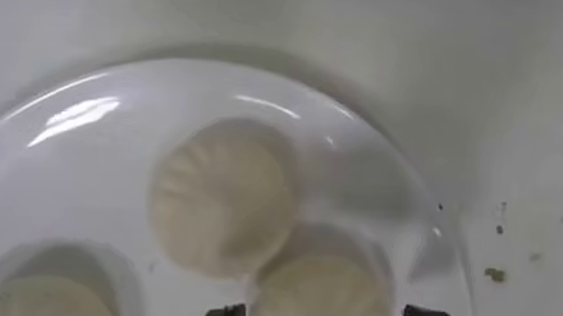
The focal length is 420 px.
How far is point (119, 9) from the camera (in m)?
0.247
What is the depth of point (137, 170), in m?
0.237
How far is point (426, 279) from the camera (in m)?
0.253
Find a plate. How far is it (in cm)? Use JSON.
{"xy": [30, 206], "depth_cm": 22.5}
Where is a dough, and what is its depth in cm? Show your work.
Pixel: (223, 201)
Endpoints: (181, 146), (260, 265)
Span in pixels = √((260 − 181)² + (265 − 146)²) = 143 px
True span ≈ 8.3 cm
Distance from the camera = focal length × true span / span in pixels = 420 × 8.3 / 143 = 24.4 cm
